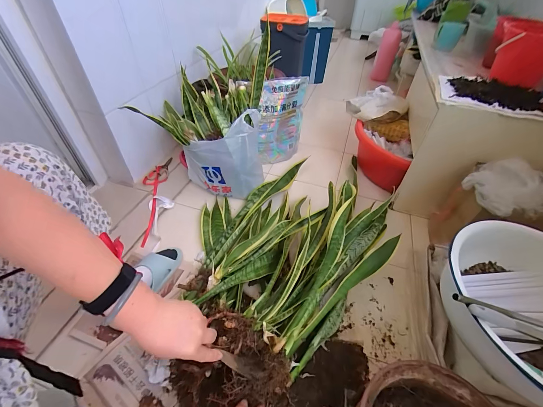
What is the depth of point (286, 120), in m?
1.053
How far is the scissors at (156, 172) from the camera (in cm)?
102.2
